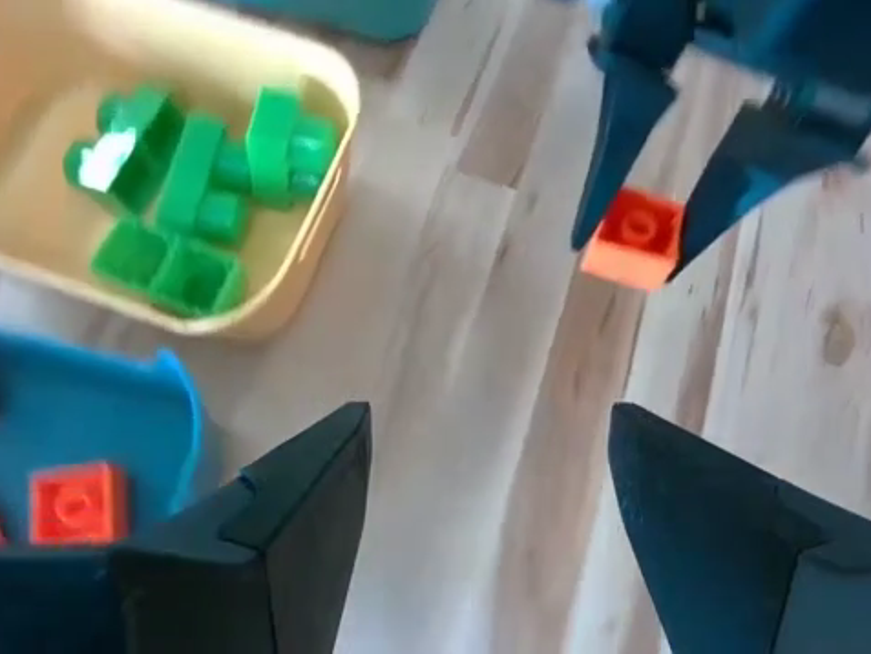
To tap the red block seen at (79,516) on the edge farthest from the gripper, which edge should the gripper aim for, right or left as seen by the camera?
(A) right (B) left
B
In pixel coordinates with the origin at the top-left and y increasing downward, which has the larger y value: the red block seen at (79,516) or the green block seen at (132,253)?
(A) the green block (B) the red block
B
